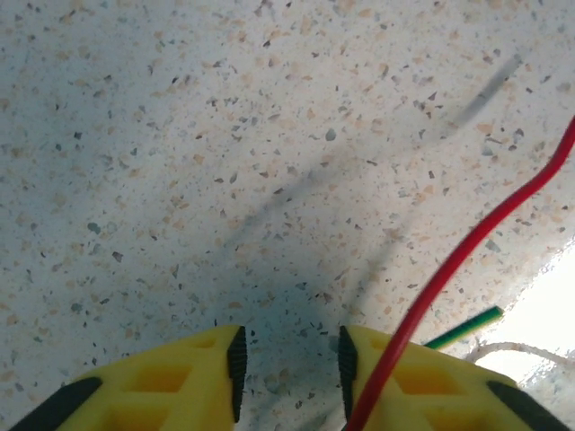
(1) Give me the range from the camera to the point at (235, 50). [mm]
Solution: 105 mm.
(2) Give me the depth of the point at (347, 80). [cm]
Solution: Around 10.3 cm.
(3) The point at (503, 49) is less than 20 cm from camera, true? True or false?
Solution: true
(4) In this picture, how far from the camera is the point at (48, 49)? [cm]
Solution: About 11.0 cm.
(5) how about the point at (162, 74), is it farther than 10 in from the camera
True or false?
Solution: false
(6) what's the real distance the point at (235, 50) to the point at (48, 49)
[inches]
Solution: I'd say 2.4 in.
